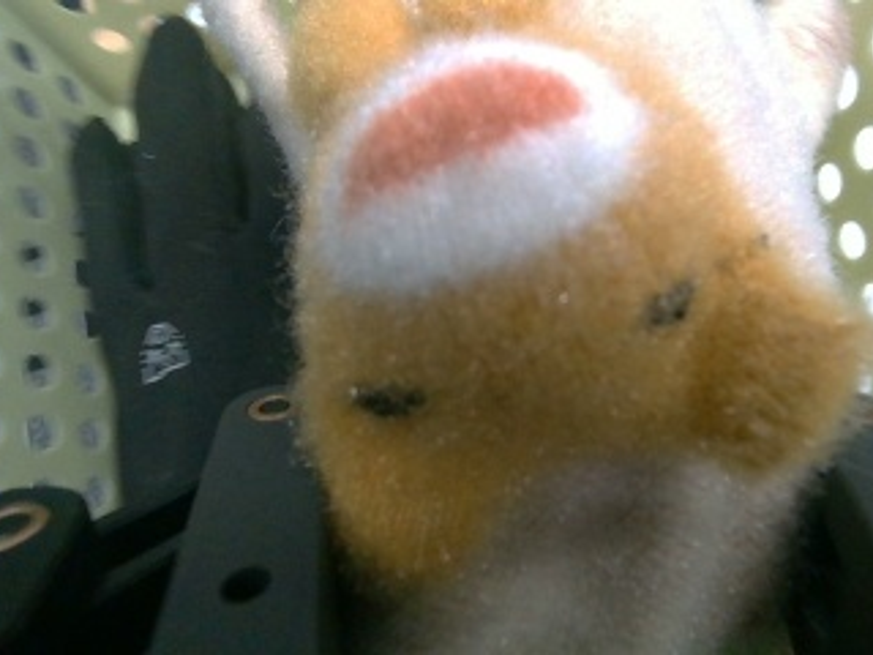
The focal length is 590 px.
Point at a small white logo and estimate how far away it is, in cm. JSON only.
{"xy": [167, 358], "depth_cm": 14.1}
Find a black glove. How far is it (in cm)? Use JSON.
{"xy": [181, 192], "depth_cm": 15.1}
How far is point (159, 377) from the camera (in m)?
0.141
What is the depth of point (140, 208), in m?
0.154
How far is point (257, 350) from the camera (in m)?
0.139
